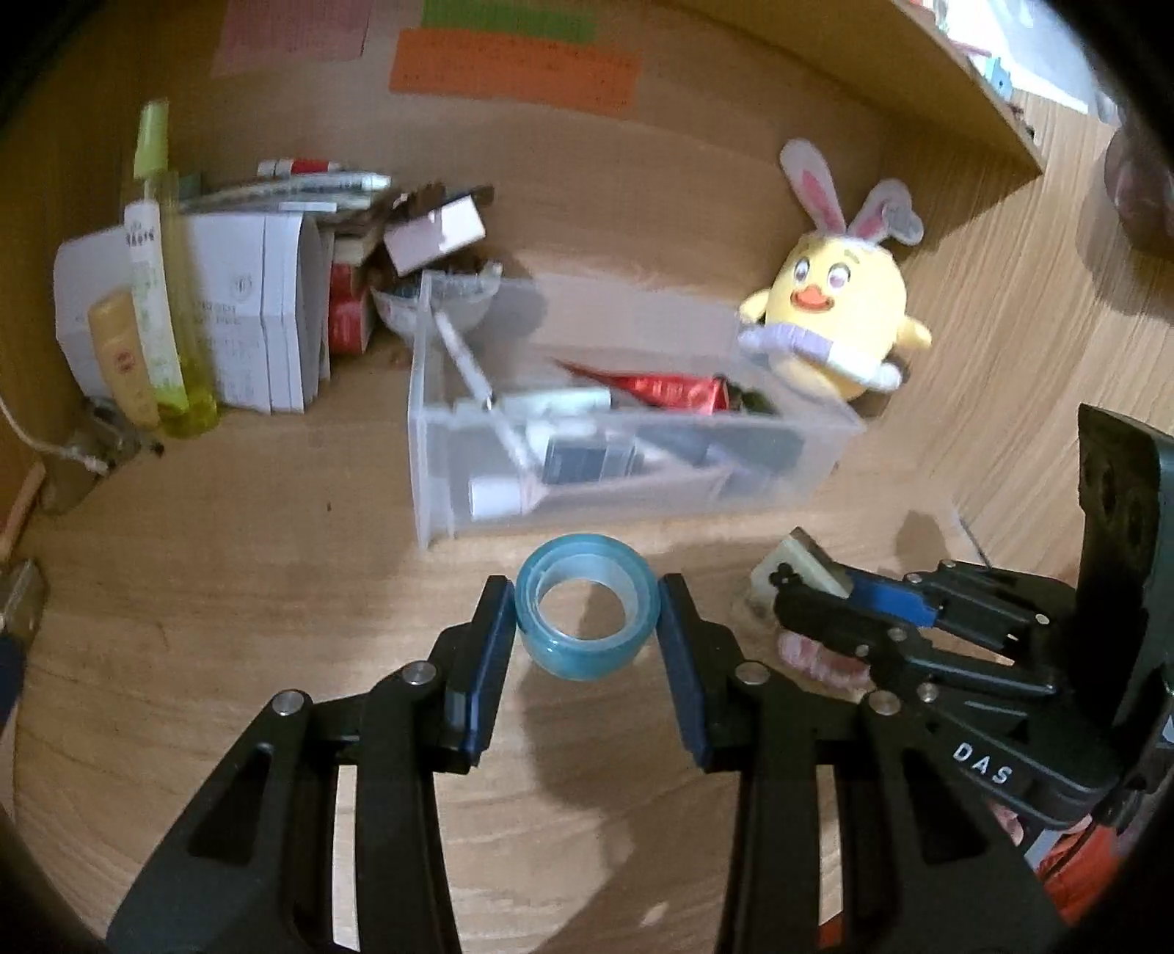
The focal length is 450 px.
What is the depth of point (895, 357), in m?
0.41
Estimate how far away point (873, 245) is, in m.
0.34
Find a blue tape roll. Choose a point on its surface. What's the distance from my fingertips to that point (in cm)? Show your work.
Where the fingertips would meet: pixel (585, 592), depth ≈ 13.1 cm
Blue tape roll: pixel (596, 558), depth ≈ 12.4 cm
Forward = object depth − fingertip depth = 12.4 − 13.1 = -0.7 cm
Right of the fingertips ≈ 0.3 cm
Down from the fingertips ≈ -1.1 cm
Distance = √(forward² + right² + down²) = √((-0.7)² + 0.3² + (-1.1)²) = 1.3 cm
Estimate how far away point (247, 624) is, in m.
0.15
